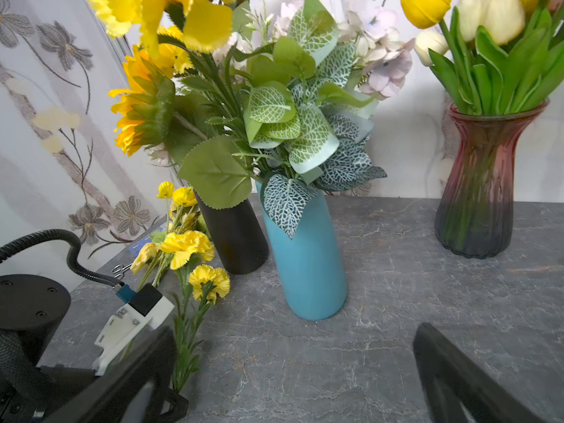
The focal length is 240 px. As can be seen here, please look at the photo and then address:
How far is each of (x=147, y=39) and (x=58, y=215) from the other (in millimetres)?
693

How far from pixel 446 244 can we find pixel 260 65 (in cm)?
40.0

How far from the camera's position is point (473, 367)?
0.231 feet

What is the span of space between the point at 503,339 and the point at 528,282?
0.10 m

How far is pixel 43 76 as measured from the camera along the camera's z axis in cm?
56.5

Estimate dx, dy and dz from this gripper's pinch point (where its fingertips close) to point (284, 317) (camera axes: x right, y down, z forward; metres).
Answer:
(0.001, 0.110, 0.293)

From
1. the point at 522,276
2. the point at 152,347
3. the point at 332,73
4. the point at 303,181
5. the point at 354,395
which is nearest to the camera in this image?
the point at 152,347

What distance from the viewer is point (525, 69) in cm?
23.0

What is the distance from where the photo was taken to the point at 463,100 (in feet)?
0.93

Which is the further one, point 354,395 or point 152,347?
point 354,395

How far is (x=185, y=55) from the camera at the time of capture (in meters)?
0.21

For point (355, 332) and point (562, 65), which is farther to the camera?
point (355, 332)

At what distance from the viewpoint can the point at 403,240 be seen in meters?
0.45

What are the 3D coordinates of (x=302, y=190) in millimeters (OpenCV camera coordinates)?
(20, -18, 217)

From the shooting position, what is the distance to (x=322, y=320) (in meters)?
0.37

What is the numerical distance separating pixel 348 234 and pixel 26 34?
2.673 ft

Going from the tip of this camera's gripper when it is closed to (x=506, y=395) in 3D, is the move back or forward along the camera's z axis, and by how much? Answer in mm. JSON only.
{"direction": "back", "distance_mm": 34}

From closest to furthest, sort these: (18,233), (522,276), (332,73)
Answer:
(332,73) → (522,276) → (18,233)

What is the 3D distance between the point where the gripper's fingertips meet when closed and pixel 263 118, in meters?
0.15

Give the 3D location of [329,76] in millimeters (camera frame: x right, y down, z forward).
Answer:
(38, -100, 185)

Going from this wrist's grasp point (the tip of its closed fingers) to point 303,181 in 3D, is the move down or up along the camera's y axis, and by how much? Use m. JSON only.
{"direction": "up", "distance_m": 0.075}

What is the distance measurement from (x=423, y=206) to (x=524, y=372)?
31.9cm

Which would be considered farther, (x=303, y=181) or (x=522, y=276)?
(x=522, y=276)

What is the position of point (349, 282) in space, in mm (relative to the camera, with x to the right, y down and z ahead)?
(117, 113, 409)

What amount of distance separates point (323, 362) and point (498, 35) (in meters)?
0.40

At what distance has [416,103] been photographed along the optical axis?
0.46 meters

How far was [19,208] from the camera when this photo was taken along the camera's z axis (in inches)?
21.76
